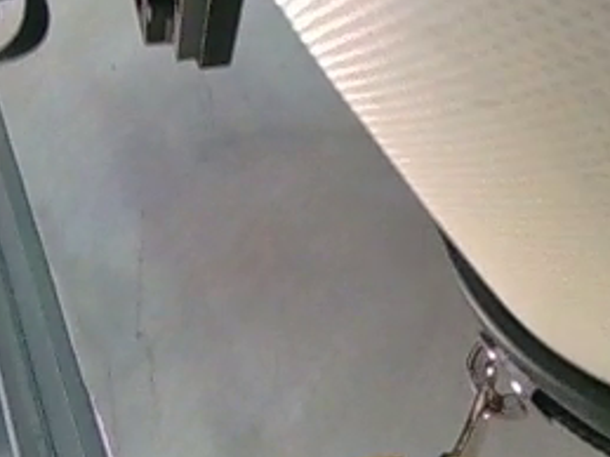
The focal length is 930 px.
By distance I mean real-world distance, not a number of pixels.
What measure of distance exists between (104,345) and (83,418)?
0.024 meters

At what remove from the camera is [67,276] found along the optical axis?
341 mm

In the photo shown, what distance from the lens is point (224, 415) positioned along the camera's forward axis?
0.894ft

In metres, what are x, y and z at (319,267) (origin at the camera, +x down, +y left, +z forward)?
(0.011, -0.005, 0.281)

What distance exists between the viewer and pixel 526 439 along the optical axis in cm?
22.0

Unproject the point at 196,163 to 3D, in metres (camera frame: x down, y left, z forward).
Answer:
(-0.023, 0.038, 0.335)

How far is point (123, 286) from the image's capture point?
1.059 ft

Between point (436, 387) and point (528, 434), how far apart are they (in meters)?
0.029

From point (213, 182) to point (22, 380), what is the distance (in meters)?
0.092

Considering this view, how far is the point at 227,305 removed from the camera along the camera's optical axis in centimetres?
29.3

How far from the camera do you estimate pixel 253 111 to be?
333 millimetres

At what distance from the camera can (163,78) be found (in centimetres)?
37.3

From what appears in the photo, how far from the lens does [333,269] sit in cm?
27.7

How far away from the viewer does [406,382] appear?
0.805 feet

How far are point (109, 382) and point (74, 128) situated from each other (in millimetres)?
128

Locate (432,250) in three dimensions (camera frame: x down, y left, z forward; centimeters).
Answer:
(0.6, -3.6, 26.1)

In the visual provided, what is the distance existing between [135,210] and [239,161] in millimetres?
44
